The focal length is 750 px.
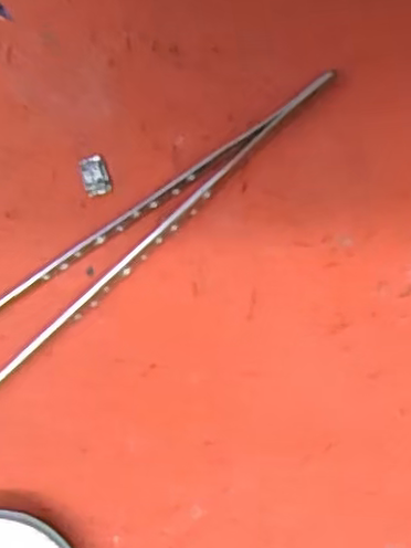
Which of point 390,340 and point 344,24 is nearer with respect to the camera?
point 390,340

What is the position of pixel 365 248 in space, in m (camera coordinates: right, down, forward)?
(0.042, -0.007, 0.195)

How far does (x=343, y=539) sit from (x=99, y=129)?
4.75 inches

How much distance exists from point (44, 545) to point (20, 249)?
0.236 ft

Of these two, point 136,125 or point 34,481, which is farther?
point 136,125

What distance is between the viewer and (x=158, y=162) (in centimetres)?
20.3

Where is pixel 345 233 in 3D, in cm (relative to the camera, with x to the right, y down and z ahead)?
(3.7, -1.1, 19.7)

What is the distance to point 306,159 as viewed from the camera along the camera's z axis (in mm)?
201

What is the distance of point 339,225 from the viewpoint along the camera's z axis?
197 mm

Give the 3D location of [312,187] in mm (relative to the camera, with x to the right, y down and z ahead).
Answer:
(29, -23, 200)

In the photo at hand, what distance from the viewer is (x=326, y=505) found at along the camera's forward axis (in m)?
0.181

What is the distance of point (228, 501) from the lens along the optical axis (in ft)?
0.599

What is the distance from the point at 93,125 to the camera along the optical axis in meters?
0.206

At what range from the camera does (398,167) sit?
7.89 inches

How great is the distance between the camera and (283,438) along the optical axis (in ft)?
0.609

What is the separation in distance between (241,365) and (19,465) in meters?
0.058

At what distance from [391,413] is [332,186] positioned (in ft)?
0.197

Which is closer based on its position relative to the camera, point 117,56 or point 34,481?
point 34,481

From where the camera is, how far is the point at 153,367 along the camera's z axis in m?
0.191

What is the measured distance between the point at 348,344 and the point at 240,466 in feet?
0.131

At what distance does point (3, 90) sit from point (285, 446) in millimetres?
122
